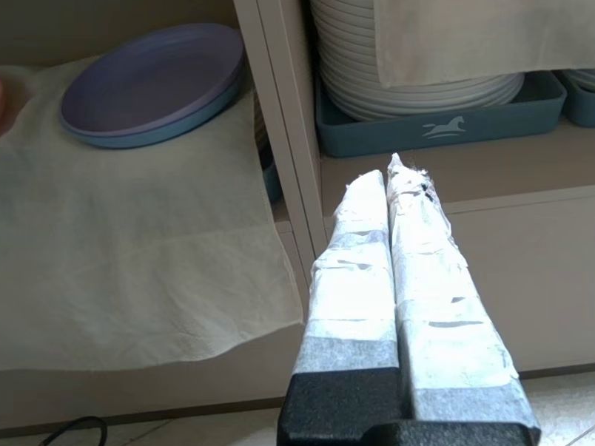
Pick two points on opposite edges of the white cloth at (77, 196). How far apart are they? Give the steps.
Actual span ~ 35.1 cm
Opposite edges: (69, 63), (88, 370)
Span in the image = sqrt((88 - 69)**2 + (370 - 63)**2) = 308 px
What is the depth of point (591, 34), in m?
0.425
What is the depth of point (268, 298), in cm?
48.8
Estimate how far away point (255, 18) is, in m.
0.317
